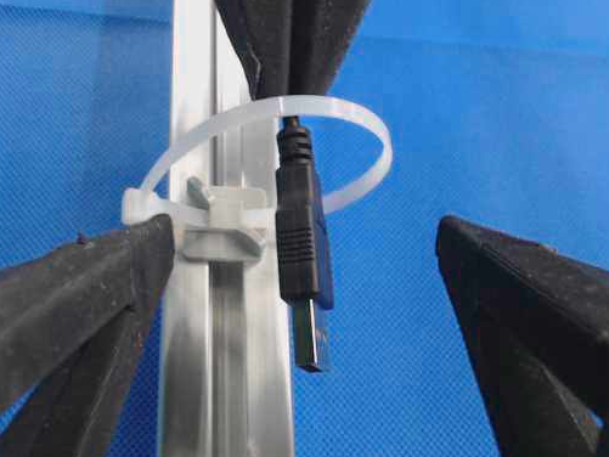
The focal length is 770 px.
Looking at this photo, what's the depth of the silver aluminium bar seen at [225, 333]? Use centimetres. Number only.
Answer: 18.5
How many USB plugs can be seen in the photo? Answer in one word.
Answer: One
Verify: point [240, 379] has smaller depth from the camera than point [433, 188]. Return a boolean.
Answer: true
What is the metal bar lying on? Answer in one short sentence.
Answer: The metal bar is on a blue textured surface.
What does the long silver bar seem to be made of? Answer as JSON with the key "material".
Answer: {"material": "metal"}
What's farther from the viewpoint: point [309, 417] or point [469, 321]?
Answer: point [309, 417]
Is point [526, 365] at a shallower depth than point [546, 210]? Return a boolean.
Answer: true
